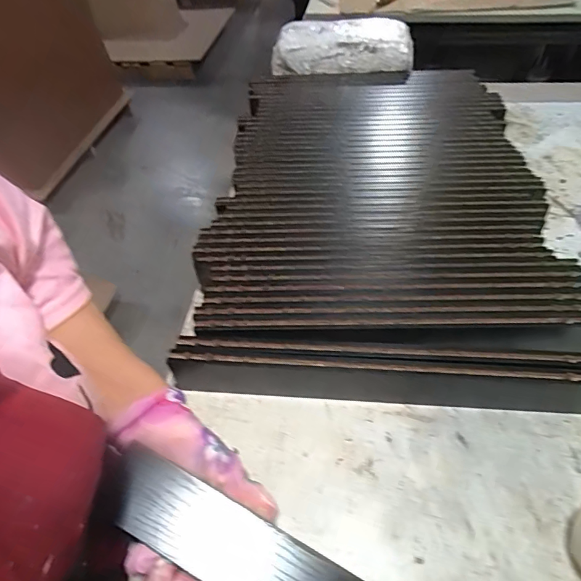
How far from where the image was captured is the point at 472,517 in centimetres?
32.4

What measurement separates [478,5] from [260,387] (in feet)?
4.717

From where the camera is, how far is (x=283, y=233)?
51.2 cm

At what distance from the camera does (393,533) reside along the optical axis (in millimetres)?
321

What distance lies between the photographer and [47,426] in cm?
19.3

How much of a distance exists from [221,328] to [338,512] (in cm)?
19.9

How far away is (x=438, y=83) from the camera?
0.759 meters

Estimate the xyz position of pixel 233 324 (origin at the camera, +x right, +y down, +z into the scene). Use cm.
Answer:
(-5.5, 3.6, 41.7)

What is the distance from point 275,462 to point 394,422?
0.116 meters

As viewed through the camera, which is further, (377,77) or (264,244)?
(377,77)

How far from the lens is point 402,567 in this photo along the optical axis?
0.304m

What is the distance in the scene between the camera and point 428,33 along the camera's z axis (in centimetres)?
183.2

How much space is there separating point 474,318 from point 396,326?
3.03 inches

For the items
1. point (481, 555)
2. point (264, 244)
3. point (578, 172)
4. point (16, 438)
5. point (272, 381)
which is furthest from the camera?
point (578, 172)

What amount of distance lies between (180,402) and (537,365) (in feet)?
1.013

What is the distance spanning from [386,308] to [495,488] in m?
0.185

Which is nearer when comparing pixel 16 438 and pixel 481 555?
pixel 16 438

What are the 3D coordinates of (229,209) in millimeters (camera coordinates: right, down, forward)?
(-77, -100, 558)

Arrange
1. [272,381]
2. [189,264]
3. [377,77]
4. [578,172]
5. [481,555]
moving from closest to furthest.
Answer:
[481,555]
[272,381]
[578,172]
[377,77]
[189,264]

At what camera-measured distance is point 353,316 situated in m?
0.417

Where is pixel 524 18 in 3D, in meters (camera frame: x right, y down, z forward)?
(0.690, -0.792, 1.313)

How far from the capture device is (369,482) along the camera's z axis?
35.1 centimetres

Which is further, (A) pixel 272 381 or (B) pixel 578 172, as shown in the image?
(B) pixel 578 172
